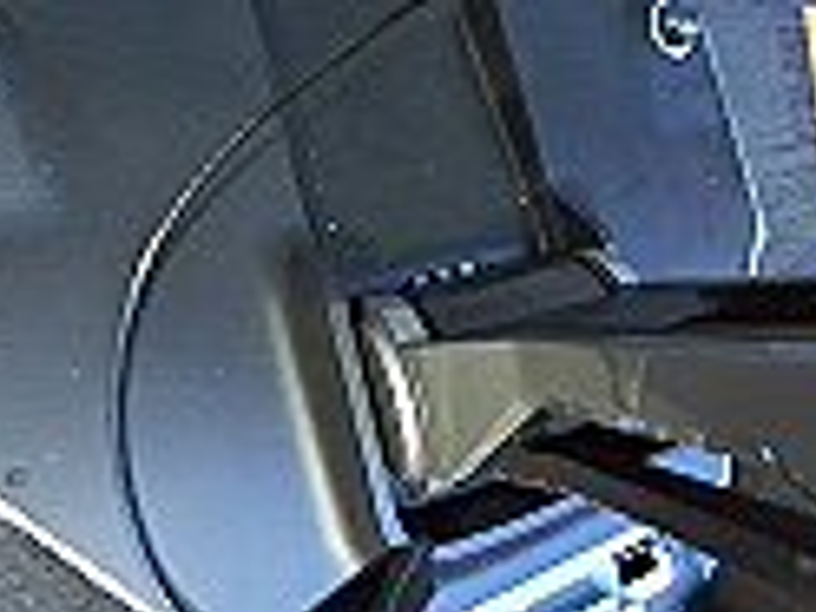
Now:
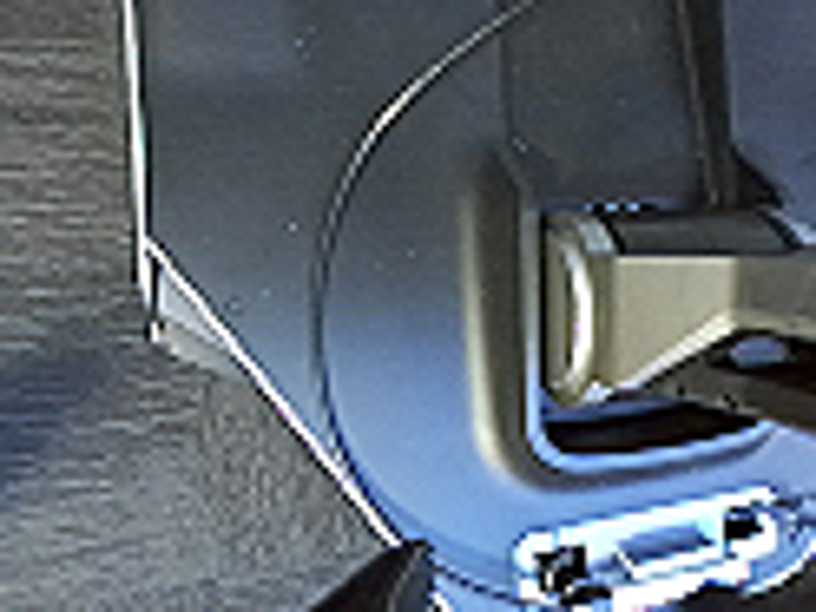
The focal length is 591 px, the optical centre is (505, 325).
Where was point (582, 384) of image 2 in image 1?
[422, 477]
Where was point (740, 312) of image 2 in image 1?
[524, 396]
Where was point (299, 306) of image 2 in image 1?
[97, 457]
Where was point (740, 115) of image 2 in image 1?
[551, 158]
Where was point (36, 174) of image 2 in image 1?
out of view
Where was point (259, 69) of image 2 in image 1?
[3, 209]
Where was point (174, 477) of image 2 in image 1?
out of view
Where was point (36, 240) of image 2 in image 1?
out of view
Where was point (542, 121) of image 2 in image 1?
[351, 201]
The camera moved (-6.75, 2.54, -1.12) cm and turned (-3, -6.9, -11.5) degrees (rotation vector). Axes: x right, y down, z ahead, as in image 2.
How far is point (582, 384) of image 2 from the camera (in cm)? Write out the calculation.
In image 1: (422, 477)
Lens distortion: small
Corrected for the turn = (422, 477) rotated by (3, 6.9, 11.5) degrees = (469, 431)
Disparity in x = 469 − 582 = -113 px
Pixels from centre = 469 − 505 = -36 px
Depth = (focal length × move right − pixels from centre × move ahead) ÷ disparity = (591 × (-6.75) − (-36) × (-1.12)) ÷ (-113) = (-3989.25 − 40.32) ÷ (-113) = -4029.57 ÷ (-113) = 35.7 cm
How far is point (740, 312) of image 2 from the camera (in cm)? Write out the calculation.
In image 1: (524, 396)
Lens distortion: small
Corrected for the turn = (524, 396) rotated by (3, 6.9, 11.5) degrees = (584, 375)
Disparity in x = 584 − 740 = -156 px
Pixels from centre = 584 − 505 = 79 px
Depth = (focal length × move right − pixels from centre × move ahead) ÷ disparity = (591 × (-6.75) − 79 × (-1.12)) ÷ (-156) = (-3989.25 − (-88.48)) ÷ (-156) = -3900.77 ÷ (-156) = 25.0 cm
